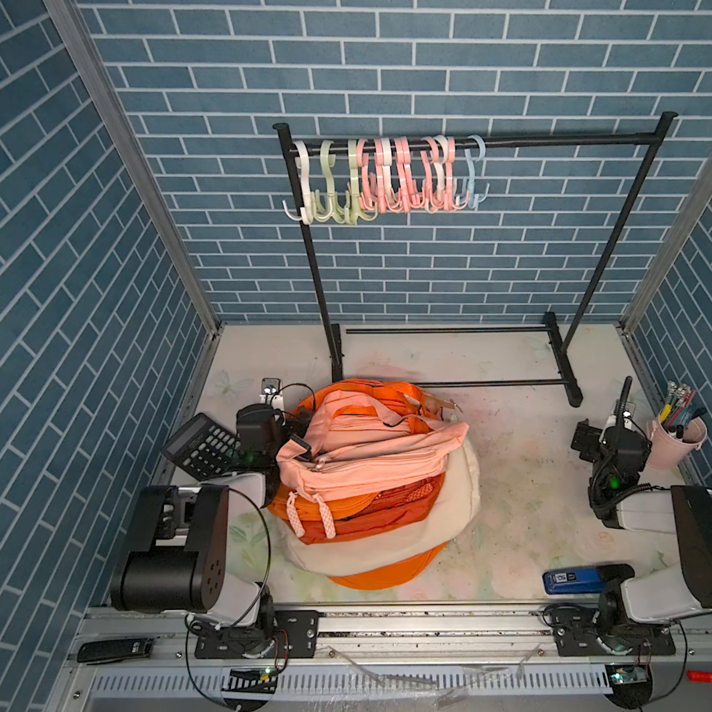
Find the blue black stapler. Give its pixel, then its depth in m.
(600, 577), 0.775 m
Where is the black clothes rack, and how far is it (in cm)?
(333, 331), 122.1 cm
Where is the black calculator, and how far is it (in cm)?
(206, 449), 95.6 cm
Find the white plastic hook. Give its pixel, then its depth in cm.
(305, 216), 72.4 cm
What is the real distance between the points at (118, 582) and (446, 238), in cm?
89.8
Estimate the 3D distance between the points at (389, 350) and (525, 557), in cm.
59.5
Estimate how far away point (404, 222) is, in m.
1.029
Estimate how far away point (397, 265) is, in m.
1.116
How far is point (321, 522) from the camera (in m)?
0.705
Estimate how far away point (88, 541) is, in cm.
77.5
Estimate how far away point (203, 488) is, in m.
0.492
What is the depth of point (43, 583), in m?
0.686
